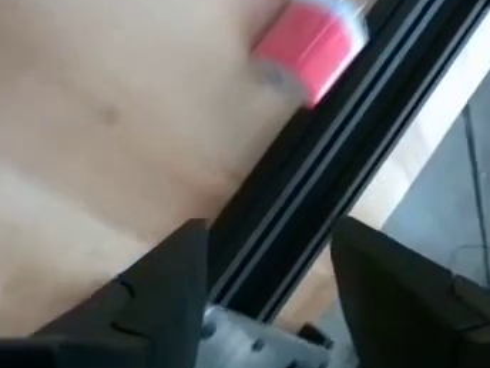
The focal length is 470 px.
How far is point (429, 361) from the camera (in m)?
0.066
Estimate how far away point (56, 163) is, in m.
0.152
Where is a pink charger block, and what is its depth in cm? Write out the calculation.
Pixel: (311, 44)
Endpoints: (279, 83), (344, 3)
Span in the image = sqrt((344 - 279)^2 + (83 - 3)^2) = 103 px
Real span: about 3.9 cm
Distance = focal length * real span / span in the image = 470 * 3.9 / 103 = 17.8 cm
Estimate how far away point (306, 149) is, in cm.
21.5
